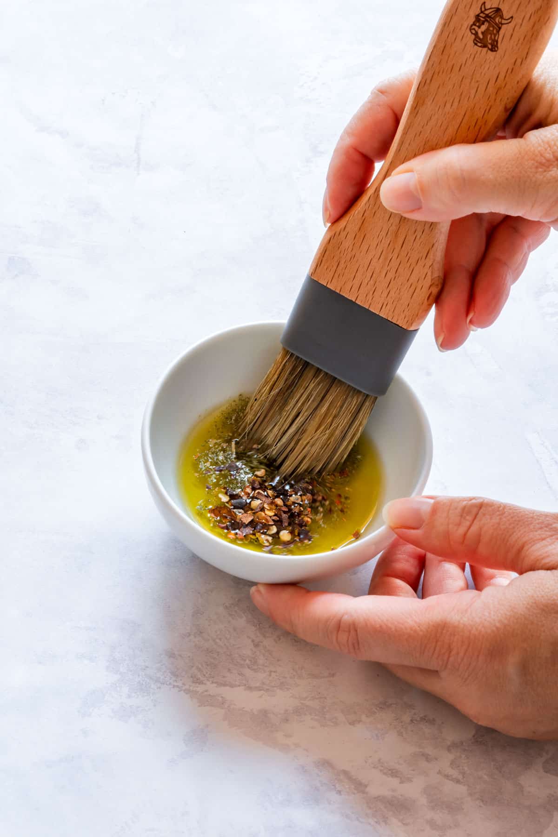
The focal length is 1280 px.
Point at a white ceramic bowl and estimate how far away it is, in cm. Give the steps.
Position in the image: (242, 375)
Edge pixels: (146, 408), (417, 493)
Apparent size = √((417 − 146)² + (493 − 408)²) = 284 px
Actual size ≈ 9.3 cm
Depth = focal length × actual size ÷ apparent size = 1280 × 9.3 ÷ 284 = 41.9 cm
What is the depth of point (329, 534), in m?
0.42
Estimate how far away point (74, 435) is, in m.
0.44
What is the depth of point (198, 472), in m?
0.43
